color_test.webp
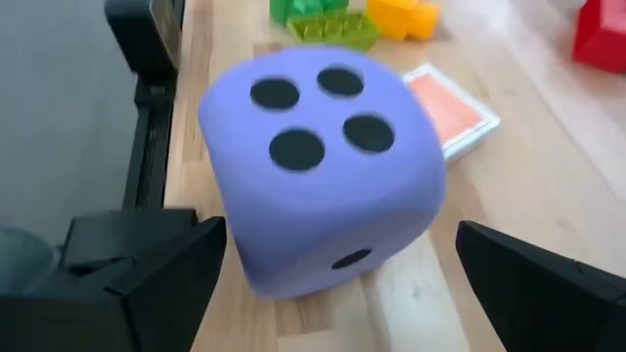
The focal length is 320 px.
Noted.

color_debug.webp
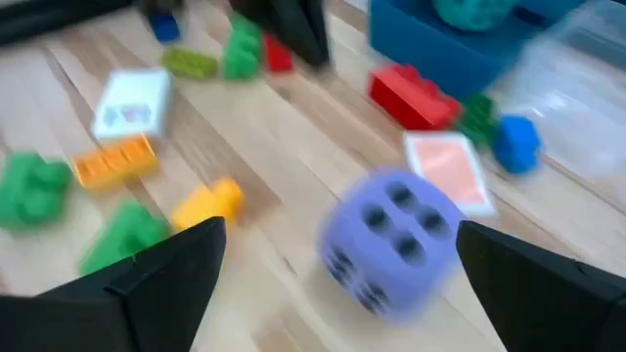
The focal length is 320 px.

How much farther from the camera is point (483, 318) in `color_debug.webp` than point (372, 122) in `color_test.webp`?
0.153m

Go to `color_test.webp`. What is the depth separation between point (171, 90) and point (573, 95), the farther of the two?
about 0.040m

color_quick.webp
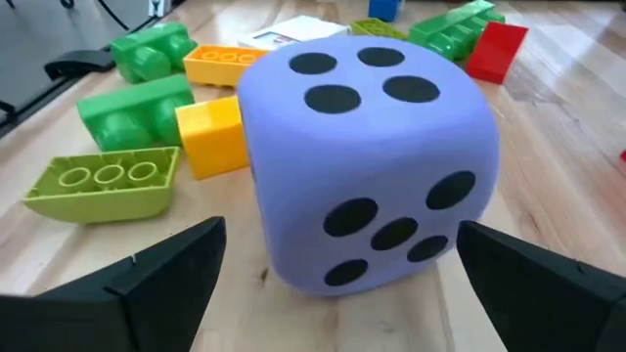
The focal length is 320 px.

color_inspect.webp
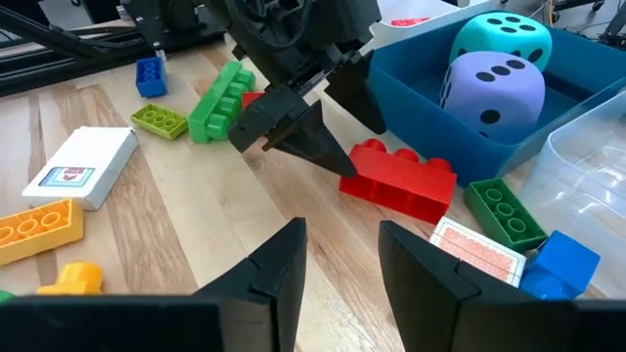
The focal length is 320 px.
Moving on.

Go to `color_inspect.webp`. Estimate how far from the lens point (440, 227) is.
about 0.258m

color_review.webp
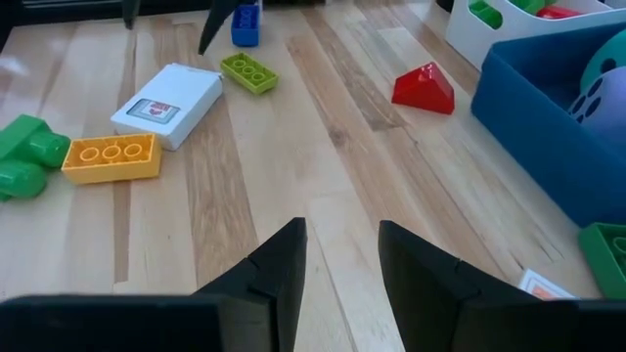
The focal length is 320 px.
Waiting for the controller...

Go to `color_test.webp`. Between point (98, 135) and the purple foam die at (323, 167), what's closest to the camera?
the purple foam die at (323, 167)

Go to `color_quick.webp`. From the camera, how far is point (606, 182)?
about 0.183m

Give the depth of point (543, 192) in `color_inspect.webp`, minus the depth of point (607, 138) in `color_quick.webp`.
0.034m

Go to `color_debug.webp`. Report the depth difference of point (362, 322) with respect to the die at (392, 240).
about 0.047m

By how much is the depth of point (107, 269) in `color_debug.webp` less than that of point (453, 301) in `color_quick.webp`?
0.063m

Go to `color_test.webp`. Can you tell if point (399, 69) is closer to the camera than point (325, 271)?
no

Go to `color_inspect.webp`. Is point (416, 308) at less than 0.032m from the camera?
no

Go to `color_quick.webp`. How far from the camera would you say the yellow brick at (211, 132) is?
about 0.164m

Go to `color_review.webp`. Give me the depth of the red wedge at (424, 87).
about 0.322m

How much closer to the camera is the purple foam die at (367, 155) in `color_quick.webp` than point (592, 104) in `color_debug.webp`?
0.319m

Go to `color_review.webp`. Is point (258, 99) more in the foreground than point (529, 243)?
no

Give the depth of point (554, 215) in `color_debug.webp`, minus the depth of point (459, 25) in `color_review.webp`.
-0.094m

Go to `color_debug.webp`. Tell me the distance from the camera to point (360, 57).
about 0.432m

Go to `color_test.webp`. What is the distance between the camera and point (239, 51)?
about 0.245m

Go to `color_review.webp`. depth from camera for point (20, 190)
about 0.235m

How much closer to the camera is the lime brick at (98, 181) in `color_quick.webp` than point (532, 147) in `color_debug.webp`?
0.161m

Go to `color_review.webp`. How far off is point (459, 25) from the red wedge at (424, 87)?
about 0.147m

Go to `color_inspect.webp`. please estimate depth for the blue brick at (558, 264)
about 0.222m

